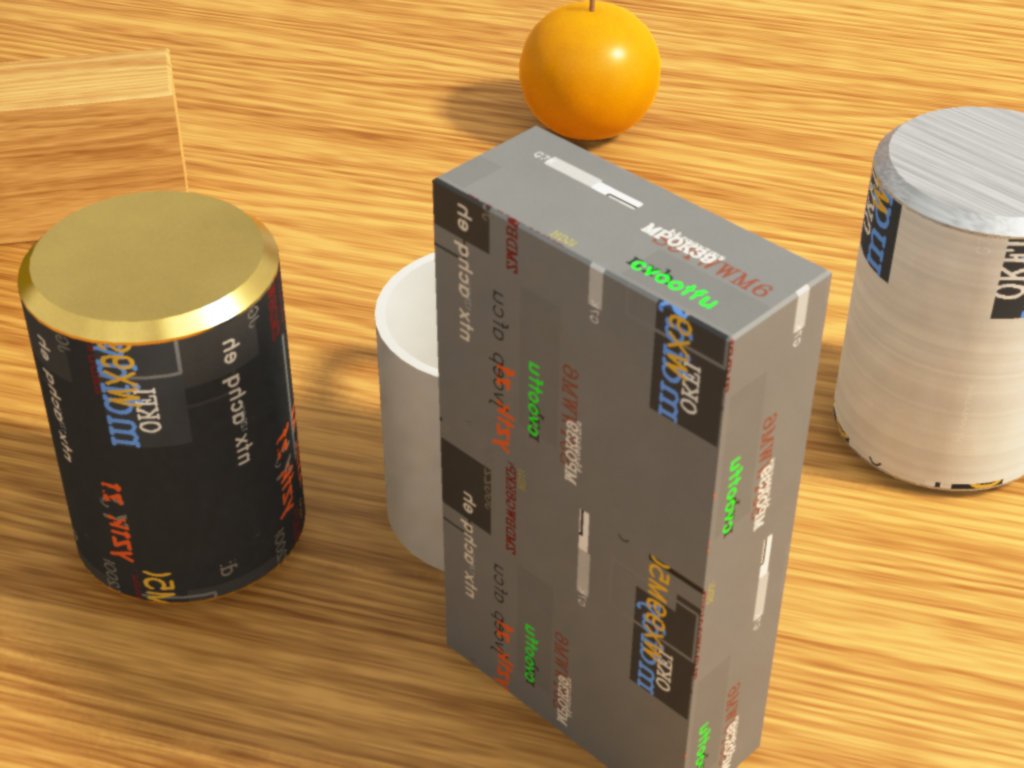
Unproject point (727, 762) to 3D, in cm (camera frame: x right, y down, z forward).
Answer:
(6.0, 10.5, 45.8)

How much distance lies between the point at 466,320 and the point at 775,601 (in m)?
0.110

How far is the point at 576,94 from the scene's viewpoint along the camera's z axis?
699mm

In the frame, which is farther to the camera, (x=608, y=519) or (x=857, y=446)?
(x=857, y=446)

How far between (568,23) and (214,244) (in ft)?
0.908

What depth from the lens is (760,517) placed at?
399 mm

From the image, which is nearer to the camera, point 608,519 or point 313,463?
point 608,519

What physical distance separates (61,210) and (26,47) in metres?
0.176

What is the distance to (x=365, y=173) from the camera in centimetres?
71.2

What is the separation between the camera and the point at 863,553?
20.99 inches

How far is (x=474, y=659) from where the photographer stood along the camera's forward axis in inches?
19.40

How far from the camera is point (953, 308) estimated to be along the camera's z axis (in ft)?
1.662

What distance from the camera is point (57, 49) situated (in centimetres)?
80.0

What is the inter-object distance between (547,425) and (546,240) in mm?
54

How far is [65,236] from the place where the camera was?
18.80 inches

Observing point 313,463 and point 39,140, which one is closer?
point 313,463

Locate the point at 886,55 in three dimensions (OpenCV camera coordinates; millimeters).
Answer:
(181, -159, 798)
